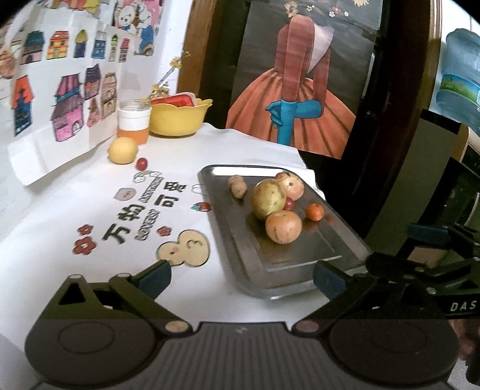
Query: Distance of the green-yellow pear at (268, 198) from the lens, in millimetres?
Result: 313 millimetres
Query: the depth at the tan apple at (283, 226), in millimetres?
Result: 272 millimetres
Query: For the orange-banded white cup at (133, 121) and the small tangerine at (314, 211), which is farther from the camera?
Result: the orange-banded white cup
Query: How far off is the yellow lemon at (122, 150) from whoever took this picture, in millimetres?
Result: 376 millimetres
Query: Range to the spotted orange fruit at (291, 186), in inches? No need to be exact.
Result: 15 inches
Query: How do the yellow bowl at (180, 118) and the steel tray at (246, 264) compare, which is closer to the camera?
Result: the steel tray
